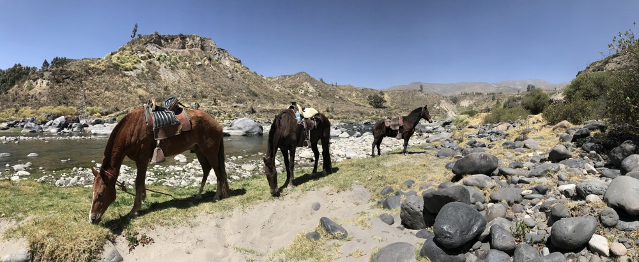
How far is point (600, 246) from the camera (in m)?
3.535
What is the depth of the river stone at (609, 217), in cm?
384.4
